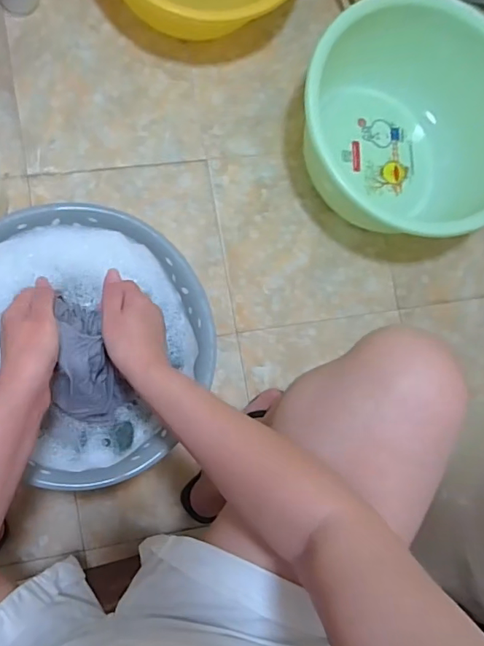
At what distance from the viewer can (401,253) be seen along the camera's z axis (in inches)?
33.61

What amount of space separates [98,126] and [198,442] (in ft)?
1.838

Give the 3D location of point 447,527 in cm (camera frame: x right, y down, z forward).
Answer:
(21.1, 22.2, 54.9)

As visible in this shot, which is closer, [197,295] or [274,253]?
[197,295]

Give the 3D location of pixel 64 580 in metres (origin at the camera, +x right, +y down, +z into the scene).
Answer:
(-0.176, 0.257, 0.436)

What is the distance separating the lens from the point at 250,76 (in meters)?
0.847

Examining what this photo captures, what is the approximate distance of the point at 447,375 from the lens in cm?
39.2

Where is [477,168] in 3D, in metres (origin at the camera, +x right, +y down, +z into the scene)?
(0.326, -0.214, 0.842)

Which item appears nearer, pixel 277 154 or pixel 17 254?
pixel 17 254

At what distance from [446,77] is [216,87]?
0.336m

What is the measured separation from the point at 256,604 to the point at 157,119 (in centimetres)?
67.4

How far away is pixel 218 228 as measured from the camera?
787 mm

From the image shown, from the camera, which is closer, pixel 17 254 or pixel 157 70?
pixel 17 254

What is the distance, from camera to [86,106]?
74.3 centimetres

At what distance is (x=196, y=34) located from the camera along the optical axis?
0.787 meters

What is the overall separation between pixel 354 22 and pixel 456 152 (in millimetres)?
251

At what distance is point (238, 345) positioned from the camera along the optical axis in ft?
2.508

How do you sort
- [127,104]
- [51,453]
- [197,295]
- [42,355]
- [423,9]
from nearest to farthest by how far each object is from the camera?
[42,355] → [51,453] → [197,295] → [127,104] → [423,9]

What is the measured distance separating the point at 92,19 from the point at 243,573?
2.543ft

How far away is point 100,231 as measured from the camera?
0.520 meters

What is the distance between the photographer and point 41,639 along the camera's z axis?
0.351 m

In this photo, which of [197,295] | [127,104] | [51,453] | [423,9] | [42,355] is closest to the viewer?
[42,355]

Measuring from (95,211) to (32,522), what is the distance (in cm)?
41.4
